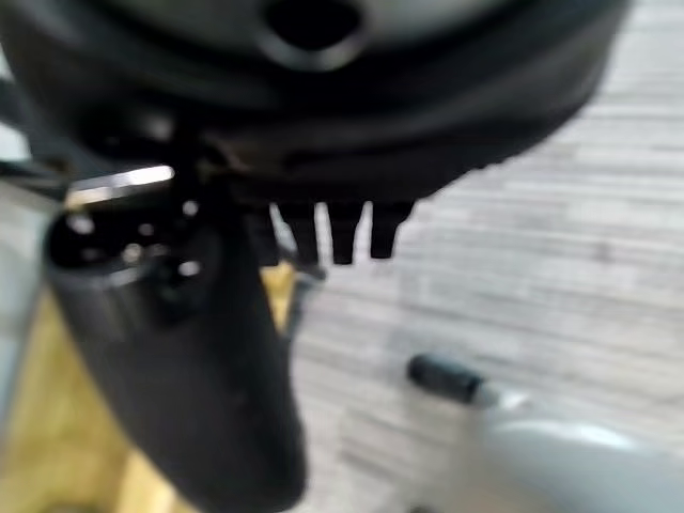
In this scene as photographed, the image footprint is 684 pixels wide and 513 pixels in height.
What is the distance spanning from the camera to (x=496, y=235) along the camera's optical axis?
611 millimetres

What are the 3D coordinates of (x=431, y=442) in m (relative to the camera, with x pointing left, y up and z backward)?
(-0.159, -0.316, -0.575)

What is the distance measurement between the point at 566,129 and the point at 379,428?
66.1cm

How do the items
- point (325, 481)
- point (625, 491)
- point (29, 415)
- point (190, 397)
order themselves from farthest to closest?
1. point (325, 481)
2. point (29, 415)
3. point (625, 491)
4. point (190, 397)

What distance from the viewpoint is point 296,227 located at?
110mm

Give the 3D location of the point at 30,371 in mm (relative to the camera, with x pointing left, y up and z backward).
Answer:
(432, -146, -441)

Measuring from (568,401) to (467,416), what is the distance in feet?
0.52

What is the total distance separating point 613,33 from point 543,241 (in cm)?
62.1

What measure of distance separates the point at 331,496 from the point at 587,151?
2.640 ft

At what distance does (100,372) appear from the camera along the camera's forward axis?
61 mm

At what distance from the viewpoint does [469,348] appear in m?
0.58

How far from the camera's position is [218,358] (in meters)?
0.06

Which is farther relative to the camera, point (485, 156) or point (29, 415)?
point (29, 415)

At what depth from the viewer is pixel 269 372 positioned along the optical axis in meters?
0.07

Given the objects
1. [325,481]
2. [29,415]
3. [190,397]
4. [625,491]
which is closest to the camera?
[190,397]

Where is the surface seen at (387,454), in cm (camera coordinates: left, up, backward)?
(-8.4, -35.1, -59.9)

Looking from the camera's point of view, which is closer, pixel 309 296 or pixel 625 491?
pixel 625 491

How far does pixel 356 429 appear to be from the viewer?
24.81 inches

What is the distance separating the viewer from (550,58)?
4.7 cm

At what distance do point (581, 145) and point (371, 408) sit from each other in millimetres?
628

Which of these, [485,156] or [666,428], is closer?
[485,156]

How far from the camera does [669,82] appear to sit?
0.55 m

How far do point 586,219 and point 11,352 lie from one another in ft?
3.05
